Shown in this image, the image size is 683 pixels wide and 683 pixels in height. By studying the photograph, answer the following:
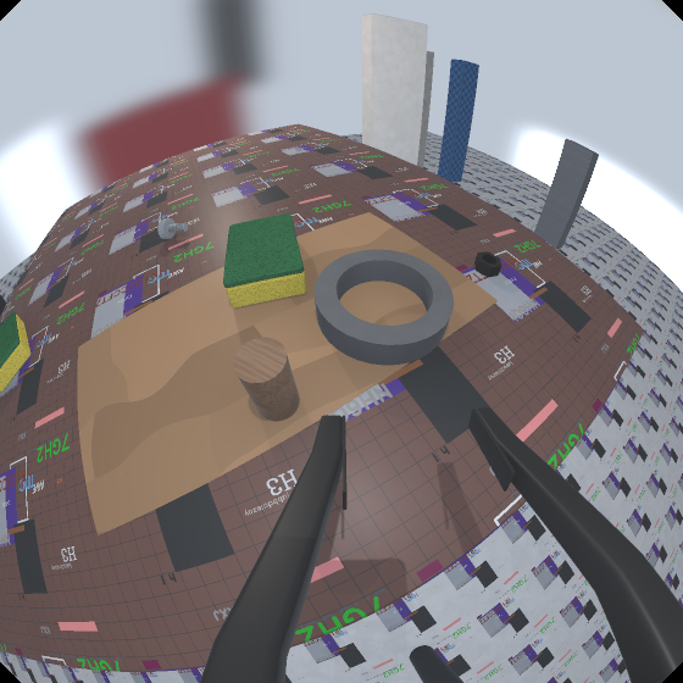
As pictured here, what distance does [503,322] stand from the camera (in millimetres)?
231

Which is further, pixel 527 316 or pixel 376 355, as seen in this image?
pixel 527 316

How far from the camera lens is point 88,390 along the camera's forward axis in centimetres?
19.1

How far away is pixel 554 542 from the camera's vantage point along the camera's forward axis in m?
0.747

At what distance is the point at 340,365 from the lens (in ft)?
0.682

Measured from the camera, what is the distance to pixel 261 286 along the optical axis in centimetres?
23.4

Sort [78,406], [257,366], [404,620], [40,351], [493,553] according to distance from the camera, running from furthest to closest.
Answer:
[493,553] > [404,620] > [40,351] > [78,406] > [257,366]

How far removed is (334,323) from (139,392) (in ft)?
0.546

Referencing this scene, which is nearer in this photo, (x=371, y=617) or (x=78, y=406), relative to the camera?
(x=78, y=406)

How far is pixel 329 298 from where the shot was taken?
0.216 metres

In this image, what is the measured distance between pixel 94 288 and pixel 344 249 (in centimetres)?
33.1

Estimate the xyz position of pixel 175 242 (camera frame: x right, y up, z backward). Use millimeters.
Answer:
(-223, 133, -331)

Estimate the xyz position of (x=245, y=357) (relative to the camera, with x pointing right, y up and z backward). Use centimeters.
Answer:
(-5.2, -0.9, -15.2)

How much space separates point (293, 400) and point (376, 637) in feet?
3.490

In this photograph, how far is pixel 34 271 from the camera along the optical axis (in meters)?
0.350

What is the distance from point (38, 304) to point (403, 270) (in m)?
0.533

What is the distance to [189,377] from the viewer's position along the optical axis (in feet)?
0.663

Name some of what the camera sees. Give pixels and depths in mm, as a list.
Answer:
- bolt (170, 228): 324 mm
- sponge (262, 261): 237 mm
- cylinder (267, 377): 144 mm
- nut (486, 267): 264 mm
